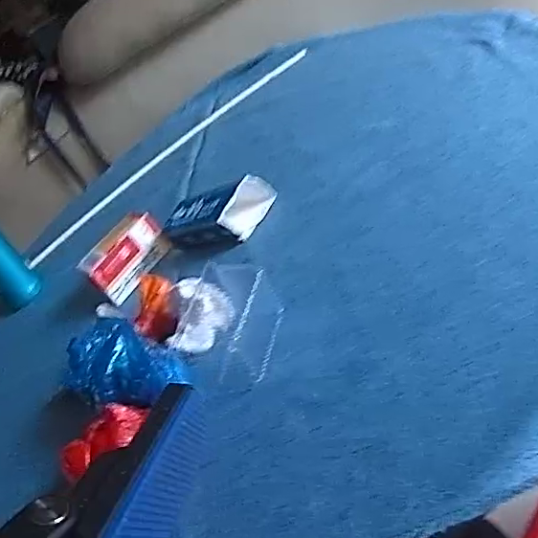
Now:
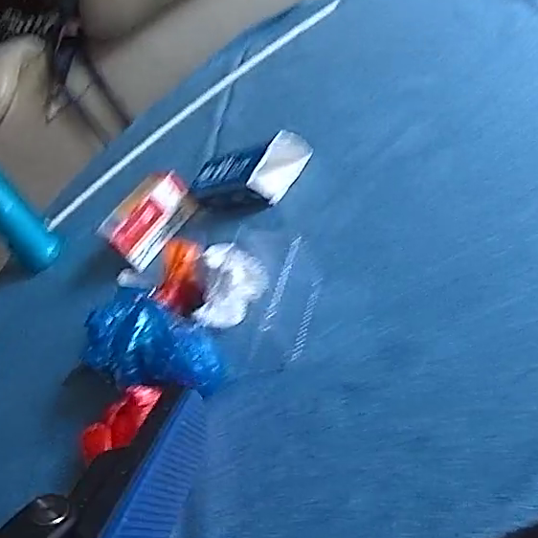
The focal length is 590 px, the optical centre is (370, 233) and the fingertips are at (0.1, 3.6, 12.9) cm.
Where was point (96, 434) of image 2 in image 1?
[76, 449]
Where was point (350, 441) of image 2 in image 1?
[310, 451]
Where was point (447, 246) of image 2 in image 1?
[401, 274]
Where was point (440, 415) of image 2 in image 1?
[392, 424]
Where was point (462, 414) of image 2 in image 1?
[412, 422]
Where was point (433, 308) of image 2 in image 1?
[385, 330]
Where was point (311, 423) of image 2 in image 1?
[275, 436]
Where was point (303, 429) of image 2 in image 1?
[268, 442]
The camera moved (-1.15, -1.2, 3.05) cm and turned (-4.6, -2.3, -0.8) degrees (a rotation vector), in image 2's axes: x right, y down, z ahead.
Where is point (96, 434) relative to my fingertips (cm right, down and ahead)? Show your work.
Match in image 1: (76, 449)
Lens distortion: too large to triangulate
Depth by eye ~ 31.1 cm
Right of the camera ~ -16.4 cm
Down from the camera ~ 12.0 cm
From the fingertips = (right, down, depth) - fingertips = (-16.4, 12.0, 31.1) - (0.1, 3.6, 12.9) = (-16.5, 8.4, 18.2) cm
Would the fingertips close on that exact spot? no
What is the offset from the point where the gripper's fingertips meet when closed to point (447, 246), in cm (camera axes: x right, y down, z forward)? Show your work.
Match in image 1: (401, 274)
Lens distortion: small
Without the rotation = (401, 274) rotated by (4.6, 2.3, 0.8) degrees = (424, 227)
Shift in x = 424 - 447 = -23 px
Pixels from centre = 424 - 370 = 54 px
Depth = (focal length * move right - pixels from centre * move ahead) / shift = (590 * (-1.15) - 54 * 3.05) / (-23) = (-678.5 - 164.7) / (-23) = -843.2 / (-23) = 36.7 cm
Right of the camera = (x - centre x) * depth / focal length = (447 - 370) * 36.7 / 590 = 4.8 cm
Down from the camera = (y - centre y) * depth / focal length = (246 - 233) * 36.7 / 590 = 0.8 cm
From the fingertips = (right, down, depth) - fingertips = (4.8, 0.8, 36.7) - (0.1, 3.6, 12.9) = (4.7, -2.8, 23.8) cm
Would the fingertips close on that exact spot? no
